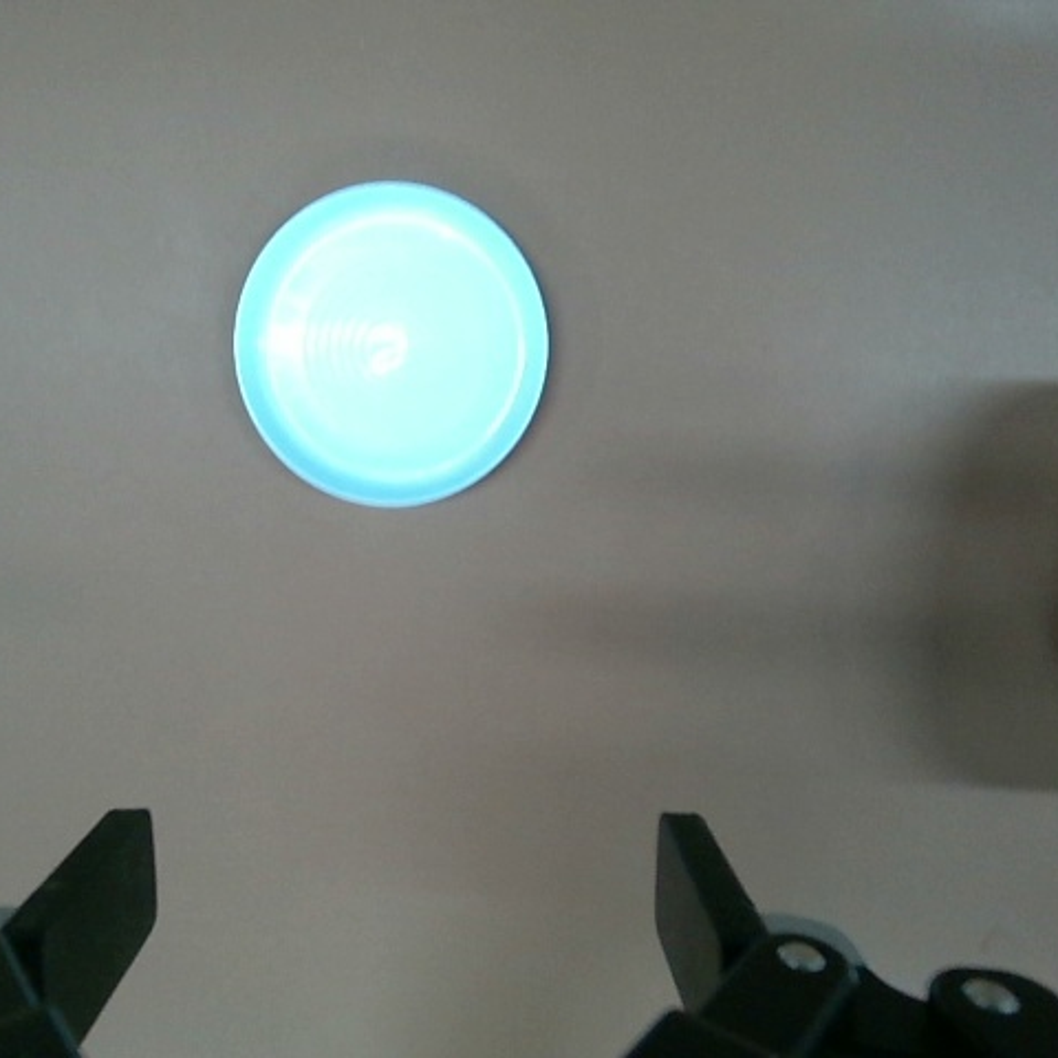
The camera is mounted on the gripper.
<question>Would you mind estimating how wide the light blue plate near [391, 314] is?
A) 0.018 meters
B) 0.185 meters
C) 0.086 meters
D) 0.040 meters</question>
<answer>B</answer>
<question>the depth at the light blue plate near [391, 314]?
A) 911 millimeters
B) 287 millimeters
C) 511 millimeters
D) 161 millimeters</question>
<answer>C</answer>
